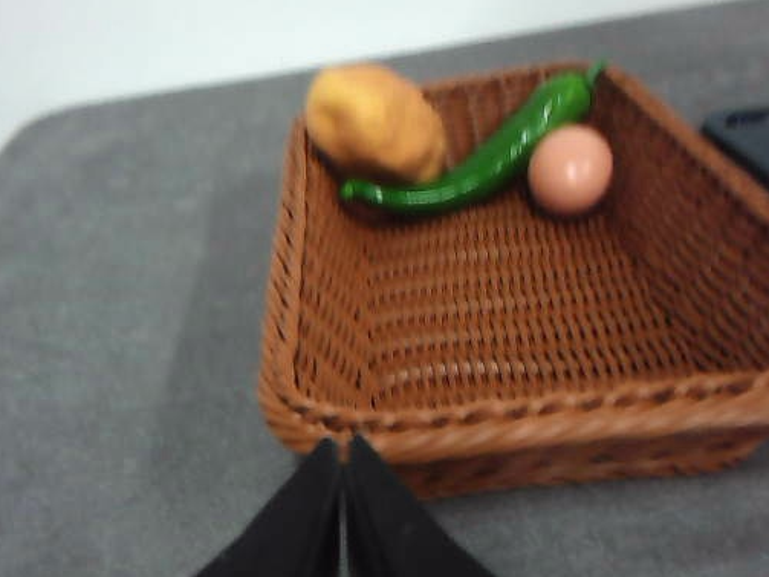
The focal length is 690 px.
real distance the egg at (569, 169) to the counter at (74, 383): 0.266 metres
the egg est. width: 0.041 metres
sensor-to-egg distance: 0.351 metres
